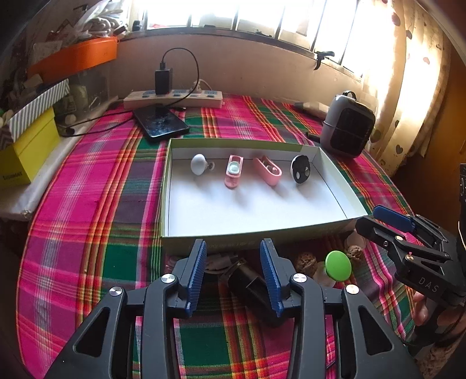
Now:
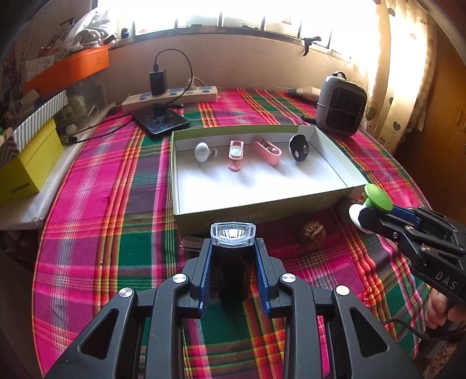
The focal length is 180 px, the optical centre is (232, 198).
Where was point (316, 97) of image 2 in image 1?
[323, 114]
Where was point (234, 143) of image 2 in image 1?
[233, 159]
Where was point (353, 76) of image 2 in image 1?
[362, 95]
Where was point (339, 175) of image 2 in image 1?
[339, 203]
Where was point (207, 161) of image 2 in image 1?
[203, 174]
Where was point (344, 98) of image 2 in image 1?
[352, 119]
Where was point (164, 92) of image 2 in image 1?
[168, 92]
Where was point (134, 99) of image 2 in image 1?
[136, 96]
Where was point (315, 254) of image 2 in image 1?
hidden
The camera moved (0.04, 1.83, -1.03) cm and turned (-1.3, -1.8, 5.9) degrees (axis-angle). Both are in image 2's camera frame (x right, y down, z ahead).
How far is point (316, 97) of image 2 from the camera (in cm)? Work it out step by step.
In image 1: (323, 114)
Lens distortion: too large to triangulate
Depth ≈ 45.9 cm
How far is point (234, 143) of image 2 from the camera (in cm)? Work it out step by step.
In image 1: (233, 159)
Lens distortion: small
Without the rotation = (233, 159) rotated by (1.3, 1.8, -5.9) degrees = (234, 155)
Shift in y = 155 - 143 = 12 px
Pixels from centre = 155 - 198 = -43 px
Depth = (focal length · move down - pixels from centre · move ahead) / shift = (180 · 1.83 - (-43) · (-1.03)) / 12 = (329.4 - 44.29) / 12 = 285.11 / 12 = 23.8 cm
